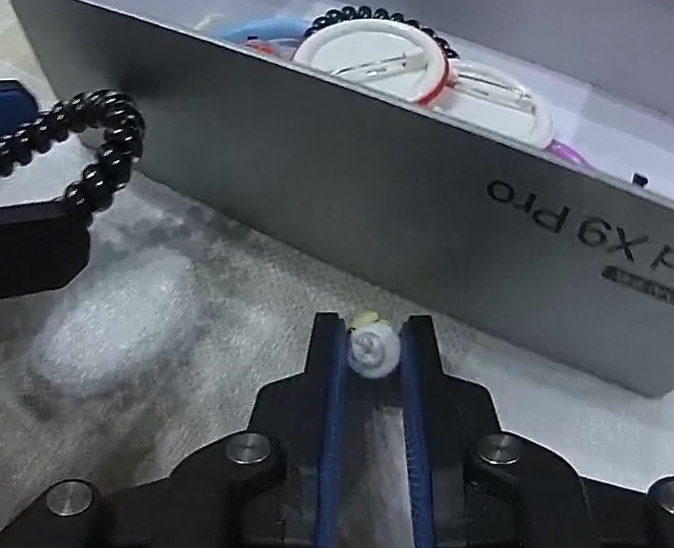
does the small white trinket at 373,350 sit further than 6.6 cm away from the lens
yes

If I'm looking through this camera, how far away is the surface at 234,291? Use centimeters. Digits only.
14.2

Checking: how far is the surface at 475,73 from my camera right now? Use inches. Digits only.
6.1

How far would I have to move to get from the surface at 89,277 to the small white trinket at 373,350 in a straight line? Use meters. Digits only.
0.078

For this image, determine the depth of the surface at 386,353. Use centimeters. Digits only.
11.8

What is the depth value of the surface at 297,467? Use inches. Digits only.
3.3

